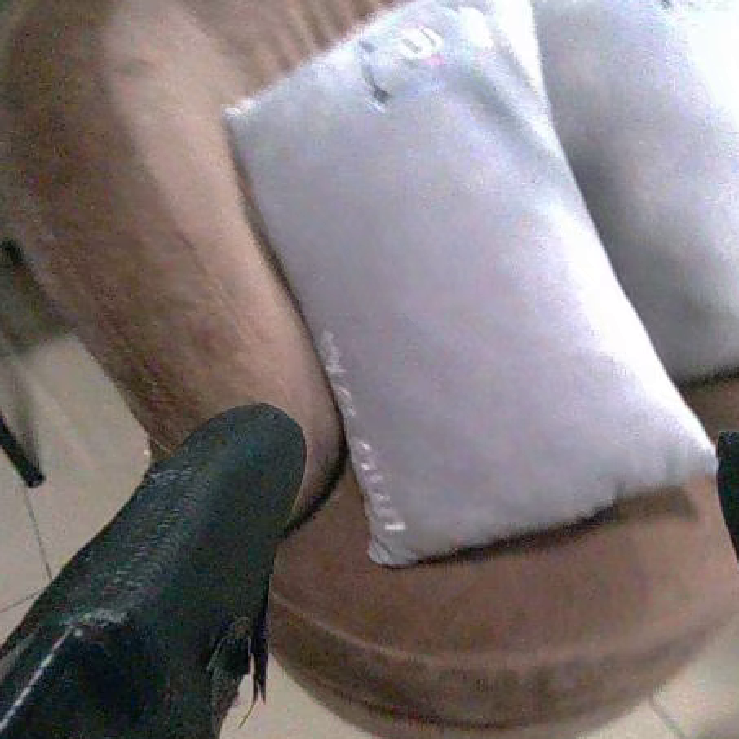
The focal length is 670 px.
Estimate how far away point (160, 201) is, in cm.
44.1
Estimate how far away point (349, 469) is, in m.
0.576
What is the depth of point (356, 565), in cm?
53.3
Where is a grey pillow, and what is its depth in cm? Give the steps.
Location: (506, 395)
Edge pixels: (310, 327), (591, 227)
Apparent size = sqrt((591 - 310)**2 + (327 - 227)**2) = 298 px
Actual size ~ 23.1 cm
Distance = focal length * actual size / apparent size = 670 * 23.1 / 298 = 51.9 cm
